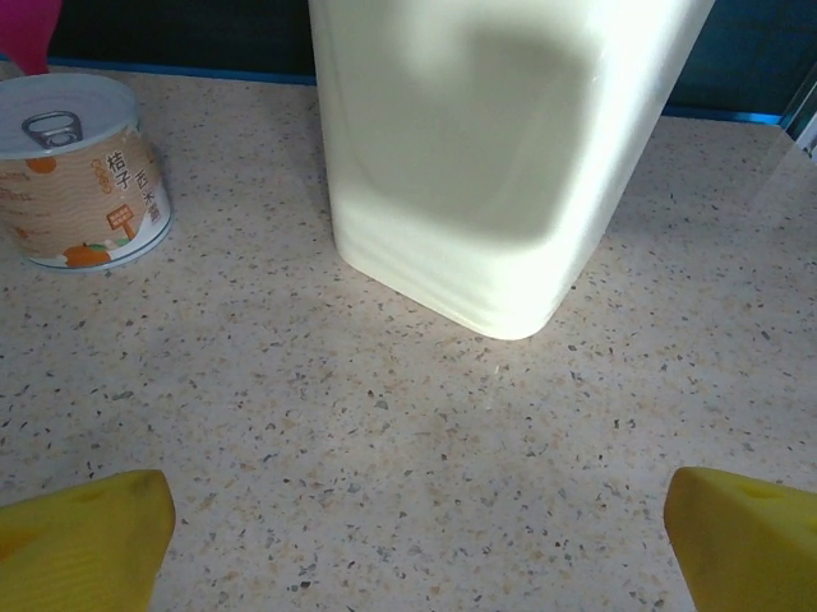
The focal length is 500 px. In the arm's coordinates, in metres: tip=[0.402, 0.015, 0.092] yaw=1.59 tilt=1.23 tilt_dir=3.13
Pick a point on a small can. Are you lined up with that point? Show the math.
Small can: at (79, 172)
Going straight down, the gripper lands at: (395, 610)
Error right in the image ≈ -0.135 m
Error up in the image ≈ 0.143 m
Image right, in the arm's axes = (cos(yaw), sin(yaw)) = (cos(1.59), sin(1.59)) = (-0.019, 1.000)
Image up, in the arm's axes = (-sin(yaw), cos(yaw)) = (-1.000, -0.019)
Move = error right × image right + error up × image up = -0.135 × (-0.019, 1.000) + 0.143 × (-1.000, -0.019) = (-0.140, -0.138) m
New position = tip + move = (0.402, 0.015) + (-0.140, -0.138) = (0.262, -0.123) m
Length of the move = √((-0.140)² + (-0.138)²) = 0.197 m
Lined up (within 0.02 m)? 0.197 ≥ 0.02, so no
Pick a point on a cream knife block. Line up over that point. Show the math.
Cream knife block: at (498, 153)
Going straight down, the gripper lands at: (395, 610)
Error right in the image ≈ 0.027 m
Error up in the image ≈ 0.110 m
Image right, in the arm's axes = (cos(yaw), sin(yaw)) = (cos(1.59), sin(1.59)) = (-0.019, 1.000)
Image up, in the arm's axes = (-sin(yaw), cos(yaw)) = (-1.000, -0.019)
Move = error right × image right + error up × image up = 0.027 × (-0.019, 1.000) + 0.110 × (-1.000, -0.019) = (-0.111, 0.025) m
New position = tip + move = (0.402, 0.015) + (-0.111, 0.025) = (0.291, 0.040) m
Length of the move = √((-0.111)² + 0.025²) = 0.114 m
Lined up to begin with (within 0.02 m)? 0.114 ≥ 0.02, so no
